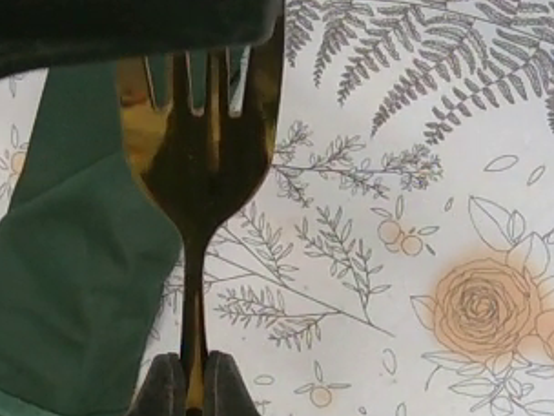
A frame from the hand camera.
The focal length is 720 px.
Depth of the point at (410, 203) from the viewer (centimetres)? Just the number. 30
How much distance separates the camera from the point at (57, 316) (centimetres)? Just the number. 30
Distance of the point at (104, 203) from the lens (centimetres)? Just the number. 29
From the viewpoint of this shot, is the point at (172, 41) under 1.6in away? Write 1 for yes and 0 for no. 0
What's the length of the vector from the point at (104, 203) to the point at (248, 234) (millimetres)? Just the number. 63
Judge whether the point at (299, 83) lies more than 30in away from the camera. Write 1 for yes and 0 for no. 0
